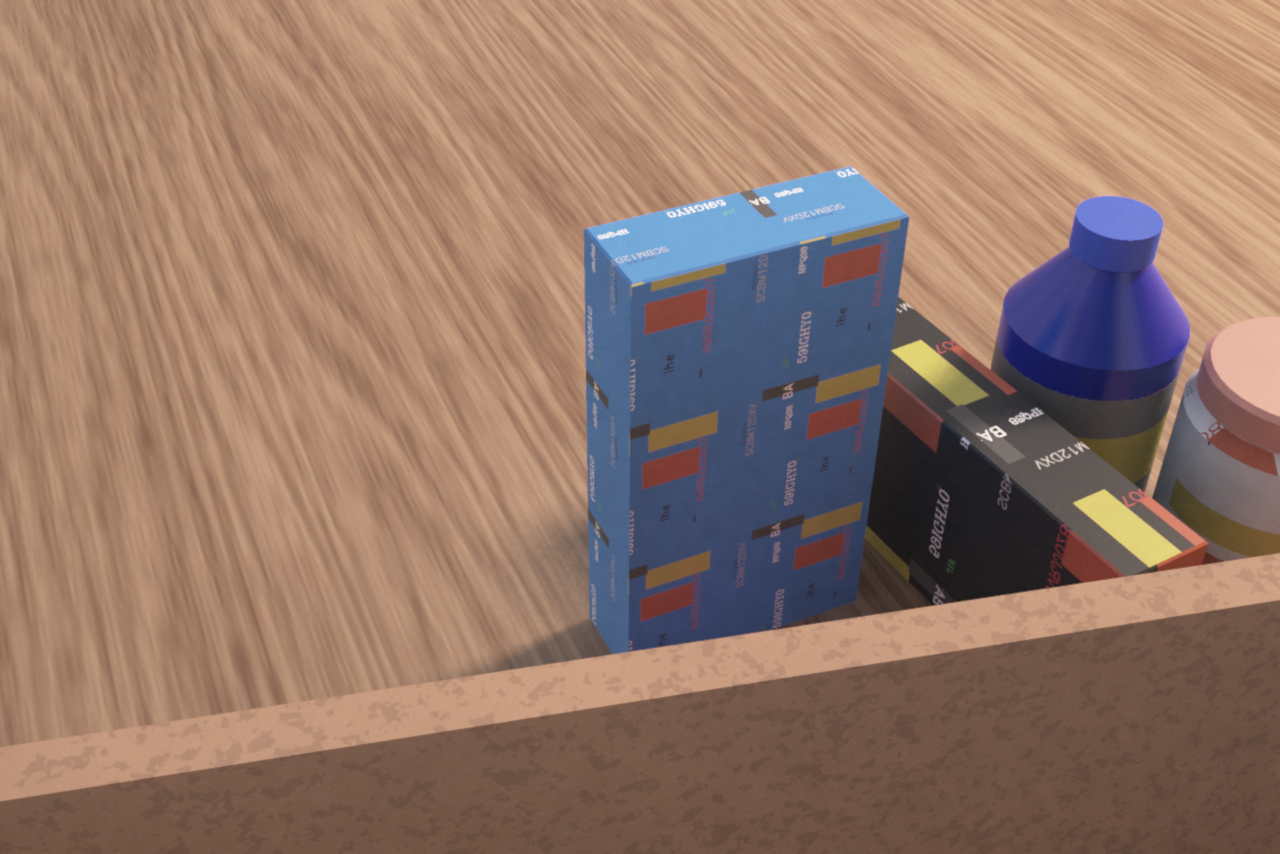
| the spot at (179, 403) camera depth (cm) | 66.8 |
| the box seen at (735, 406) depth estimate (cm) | 48.7 |
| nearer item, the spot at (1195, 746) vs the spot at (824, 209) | spot at (1195, 746) |
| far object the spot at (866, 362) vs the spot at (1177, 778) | spot at (866, 362) |
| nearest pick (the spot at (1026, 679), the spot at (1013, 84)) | spot at (1026, 679) |
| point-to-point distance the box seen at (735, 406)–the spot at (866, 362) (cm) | 4.9 |
